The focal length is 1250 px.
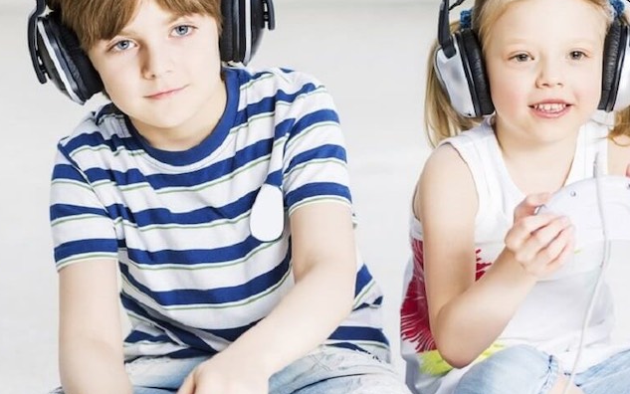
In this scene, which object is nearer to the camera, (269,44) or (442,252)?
(442,252)

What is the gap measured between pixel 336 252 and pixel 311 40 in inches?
79.9

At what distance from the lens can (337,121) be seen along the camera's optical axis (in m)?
1.41

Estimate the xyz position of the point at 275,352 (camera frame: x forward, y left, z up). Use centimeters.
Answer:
(117, 4, -15)

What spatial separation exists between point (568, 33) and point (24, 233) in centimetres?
145

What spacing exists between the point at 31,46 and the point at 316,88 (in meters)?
0.32

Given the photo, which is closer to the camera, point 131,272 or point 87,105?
point 131,272

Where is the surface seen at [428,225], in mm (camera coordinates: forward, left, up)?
(1400, -127, -32)

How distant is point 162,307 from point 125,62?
11.3 inches

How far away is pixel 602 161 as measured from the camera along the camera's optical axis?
1.47m

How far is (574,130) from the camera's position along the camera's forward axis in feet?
4.73

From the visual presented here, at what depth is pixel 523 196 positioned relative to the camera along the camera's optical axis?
1438 millimetres

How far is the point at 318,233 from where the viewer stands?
4.32 ft

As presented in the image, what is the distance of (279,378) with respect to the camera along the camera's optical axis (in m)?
1.37

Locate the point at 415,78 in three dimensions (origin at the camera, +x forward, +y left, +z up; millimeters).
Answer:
(3294, -266, 314)

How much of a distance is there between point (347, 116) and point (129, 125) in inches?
70.3

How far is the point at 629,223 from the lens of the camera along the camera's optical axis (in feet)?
4.21

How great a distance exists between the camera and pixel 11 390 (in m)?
1.76

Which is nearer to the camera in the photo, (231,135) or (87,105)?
(231,135)

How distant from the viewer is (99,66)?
52.3 inches

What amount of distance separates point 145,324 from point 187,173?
0.20 metres
